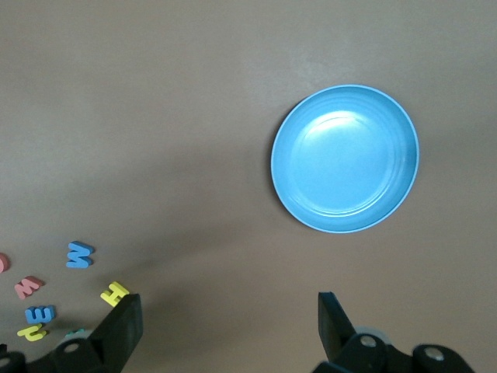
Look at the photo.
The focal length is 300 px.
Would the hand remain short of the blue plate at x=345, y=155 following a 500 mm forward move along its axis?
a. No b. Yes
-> a
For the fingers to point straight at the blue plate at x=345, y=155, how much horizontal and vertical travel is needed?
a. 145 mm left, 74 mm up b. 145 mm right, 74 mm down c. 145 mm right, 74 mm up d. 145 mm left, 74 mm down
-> c
